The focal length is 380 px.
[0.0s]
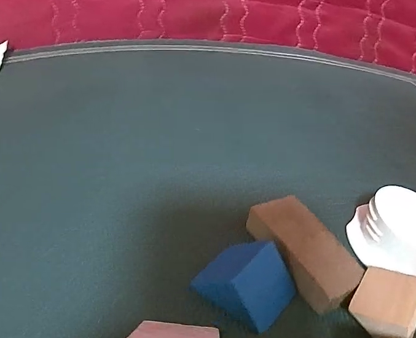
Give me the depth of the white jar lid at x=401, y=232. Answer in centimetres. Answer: 16.8 centimetres
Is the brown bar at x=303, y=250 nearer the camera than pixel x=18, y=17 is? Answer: yep
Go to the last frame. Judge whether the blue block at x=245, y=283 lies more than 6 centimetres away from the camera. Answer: yep
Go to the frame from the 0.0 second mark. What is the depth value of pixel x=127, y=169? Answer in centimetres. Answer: 22.0 centimetres
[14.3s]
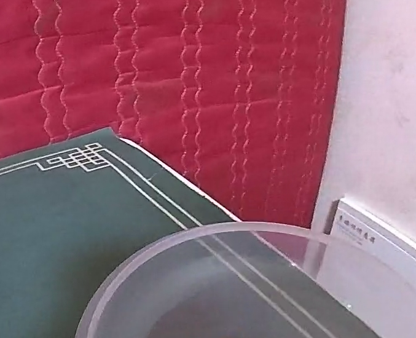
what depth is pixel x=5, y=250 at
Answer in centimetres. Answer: 26.8 centimetres
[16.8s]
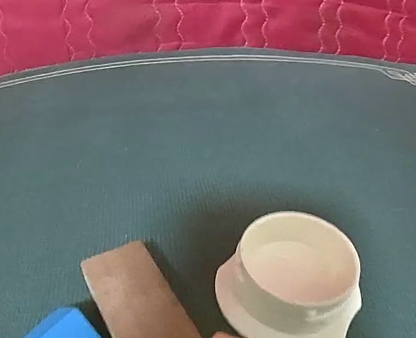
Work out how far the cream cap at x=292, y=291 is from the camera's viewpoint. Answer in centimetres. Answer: 12.9 centimetres
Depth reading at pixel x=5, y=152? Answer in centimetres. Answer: 25.1 centimetres
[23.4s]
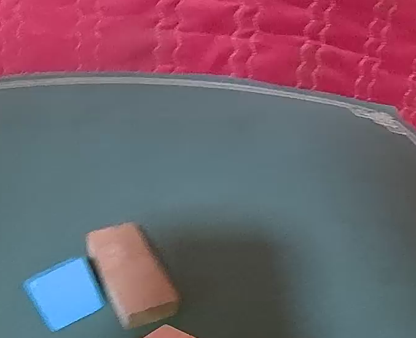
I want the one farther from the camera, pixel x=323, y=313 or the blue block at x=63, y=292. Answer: pixel x=323, y=313
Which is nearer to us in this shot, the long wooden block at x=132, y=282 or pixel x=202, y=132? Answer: the long wooden block at x=132, y=282
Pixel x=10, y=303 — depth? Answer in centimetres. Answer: 16.7 centimetres
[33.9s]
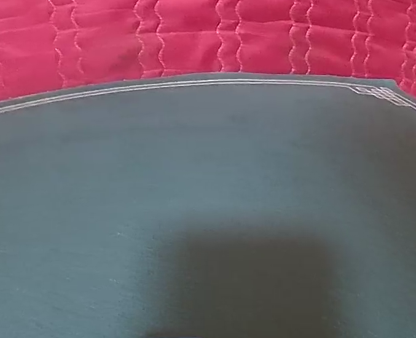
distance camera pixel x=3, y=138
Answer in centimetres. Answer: 32.7 centimetres
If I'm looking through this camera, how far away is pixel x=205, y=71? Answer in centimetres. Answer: 48.5 centimetres
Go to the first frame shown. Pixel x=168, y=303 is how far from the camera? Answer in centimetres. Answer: 14.7 centimetres
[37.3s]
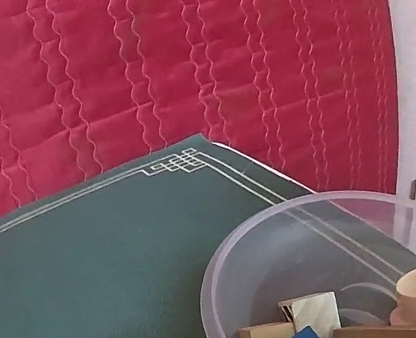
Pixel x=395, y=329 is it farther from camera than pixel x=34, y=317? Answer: nope
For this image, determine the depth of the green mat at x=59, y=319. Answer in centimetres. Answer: 27.0 centimetres
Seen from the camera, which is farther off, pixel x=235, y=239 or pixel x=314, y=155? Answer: pixel x=314, y=155
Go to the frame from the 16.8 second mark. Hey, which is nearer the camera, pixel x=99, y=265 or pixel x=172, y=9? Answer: pixel x=99, y=265
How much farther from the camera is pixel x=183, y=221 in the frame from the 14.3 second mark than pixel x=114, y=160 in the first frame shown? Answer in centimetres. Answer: 9.9 centimetres
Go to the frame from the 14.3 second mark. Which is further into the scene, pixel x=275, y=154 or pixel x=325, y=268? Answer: pixel x=275, y=154
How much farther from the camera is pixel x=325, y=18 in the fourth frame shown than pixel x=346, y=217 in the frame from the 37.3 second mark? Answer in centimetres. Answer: 17.5 centimetres
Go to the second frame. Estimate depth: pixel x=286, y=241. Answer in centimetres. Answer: 27.1 centimetres
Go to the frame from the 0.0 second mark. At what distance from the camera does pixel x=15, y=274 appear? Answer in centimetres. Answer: 14.9 centimetres
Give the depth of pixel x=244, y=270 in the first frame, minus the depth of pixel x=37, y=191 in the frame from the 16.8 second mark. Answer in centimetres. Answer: -7.1 centimetres
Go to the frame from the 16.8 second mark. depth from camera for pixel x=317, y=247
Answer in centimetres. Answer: 14.7 centimetres
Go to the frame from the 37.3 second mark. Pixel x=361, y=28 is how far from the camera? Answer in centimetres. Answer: 68.0 centimetres
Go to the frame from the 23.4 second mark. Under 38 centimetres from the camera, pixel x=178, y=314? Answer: yep
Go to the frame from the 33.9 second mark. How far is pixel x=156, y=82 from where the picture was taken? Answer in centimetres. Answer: 45.1 centimetres
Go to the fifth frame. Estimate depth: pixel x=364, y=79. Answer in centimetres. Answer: 53.0 centimetres
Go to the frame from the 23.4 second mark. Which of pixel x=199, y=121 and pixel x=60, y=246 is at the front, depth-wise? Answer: pixel x=60, y=246
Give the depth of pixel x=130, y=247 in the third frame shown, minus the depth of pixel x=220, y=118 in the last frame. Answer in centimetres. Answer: -43.2 centimetres
